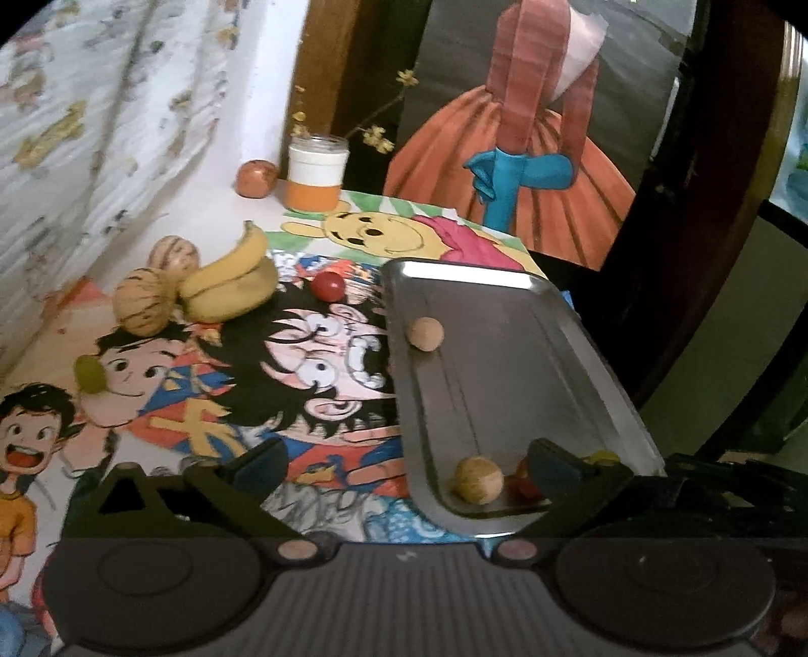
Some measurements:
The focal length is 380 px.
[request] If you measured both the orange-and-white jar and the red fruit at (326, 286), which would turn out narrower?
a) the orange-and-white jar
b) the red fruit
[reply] b
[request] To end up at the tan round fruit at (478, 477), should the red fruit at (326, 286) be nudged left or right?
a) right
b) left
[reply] a
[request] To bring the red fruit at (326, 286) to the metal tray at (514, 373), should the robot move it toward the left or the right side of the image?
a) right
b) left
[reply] a
